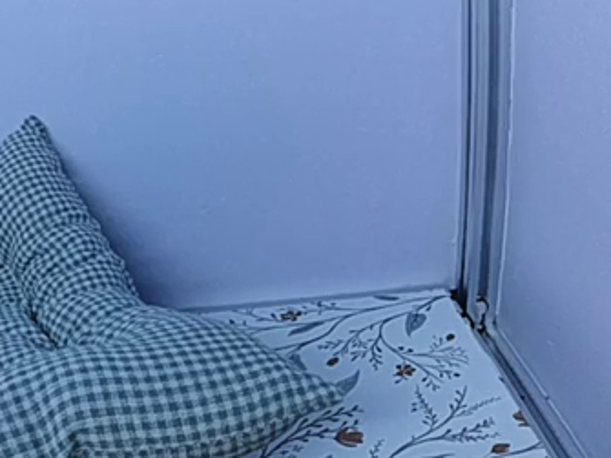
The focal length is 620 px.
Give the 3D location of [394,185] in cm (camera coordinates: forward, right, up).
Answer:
(50.7, 7.3, 3.6)

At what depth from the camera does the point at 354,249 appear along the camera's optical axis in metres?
0.52

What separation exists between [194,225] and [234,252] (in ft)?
0.13

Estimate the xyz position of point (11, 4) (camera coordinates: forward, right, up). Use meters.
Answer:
(0.420, -0.222, 0.175)

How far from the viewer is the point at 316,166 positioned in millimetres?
494

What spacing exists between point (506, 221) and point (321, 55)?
196mm

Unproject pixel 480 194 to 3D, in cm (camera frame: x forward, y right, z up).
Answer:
(49.3, 14.2, 2.9)

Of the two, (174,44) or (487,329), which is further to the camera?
(487,329)

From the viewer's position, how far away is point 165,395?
0.24 m

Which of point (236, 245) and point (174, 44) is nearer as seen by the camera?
point (174, 44)

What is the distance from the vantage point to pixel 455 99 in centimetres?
48.6

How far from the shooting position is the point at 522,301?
46.4 cm

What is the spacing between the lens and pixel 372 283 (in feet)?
1.75

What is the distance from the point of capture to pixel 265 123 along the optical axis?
1.563 ft

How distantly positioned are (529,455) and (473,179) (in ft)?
0.81

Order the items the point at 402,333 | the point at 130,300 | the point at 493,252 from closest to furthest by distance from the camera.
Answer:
the point at 130,300 → the point at 402,333 → the point at 493,252

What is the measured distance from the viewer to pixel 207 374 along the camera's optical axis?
0.25 m

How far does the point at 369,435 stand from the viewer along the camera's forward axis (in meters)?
0.33

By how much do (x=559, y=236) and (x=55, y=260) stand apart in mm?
337

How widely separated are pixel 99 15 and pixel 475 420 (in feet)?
1.25

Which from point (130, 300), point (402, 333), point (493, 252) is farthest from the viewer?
point (493, 252)

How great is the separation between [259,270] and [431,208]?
153 millimetres

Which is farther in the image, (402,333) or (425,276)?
(425,276)
